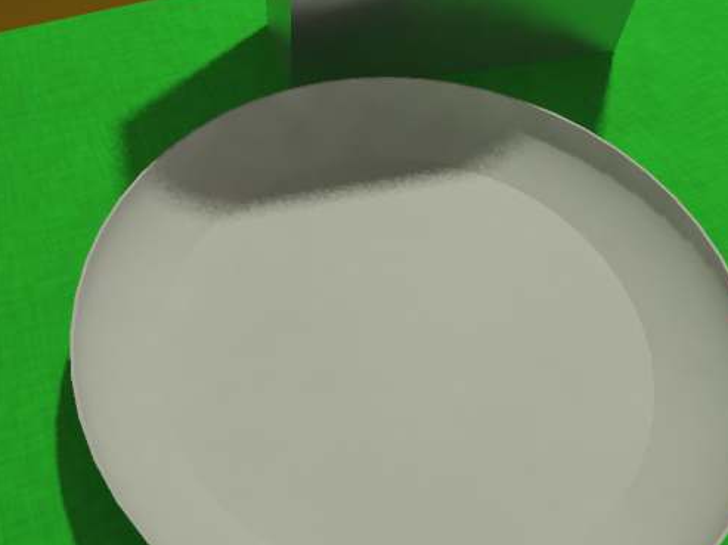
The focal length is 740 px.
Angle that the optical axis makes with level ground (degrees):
54 degrees
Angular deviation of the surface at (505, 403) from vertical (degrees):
90 degrees
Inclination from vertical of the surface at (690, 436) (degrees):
55 degrees
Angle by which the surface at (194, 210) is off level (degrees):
34 degrees
